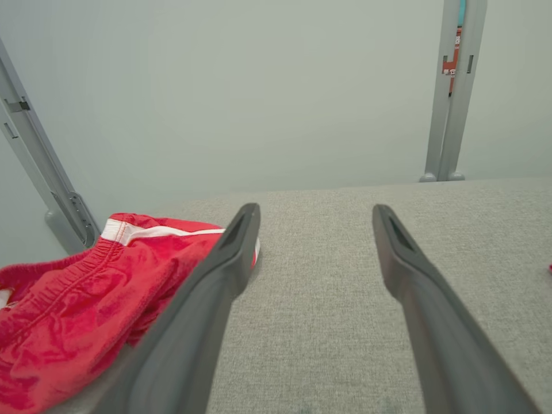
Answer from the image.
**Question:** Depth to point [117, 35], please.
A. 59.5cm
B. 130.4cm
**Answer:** A. 59.5cm

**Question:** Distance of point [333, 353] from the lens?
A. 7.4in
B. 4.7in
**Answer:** A. 7.4in

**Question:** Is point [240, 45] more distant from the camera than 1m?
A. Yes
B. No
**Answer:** B. No

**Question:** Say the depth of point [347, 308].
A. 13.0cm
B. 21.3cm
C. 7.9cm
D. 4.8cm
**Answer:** B. 21.3cm

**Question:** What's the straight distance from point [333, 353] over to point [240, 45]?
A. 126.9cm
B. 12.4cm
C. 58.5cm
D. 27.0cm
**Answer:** C. 58.5cm

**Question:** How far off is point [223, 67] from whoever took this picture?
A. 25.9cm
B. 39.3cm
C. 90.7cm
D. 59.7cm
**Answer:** D. 59.7cm

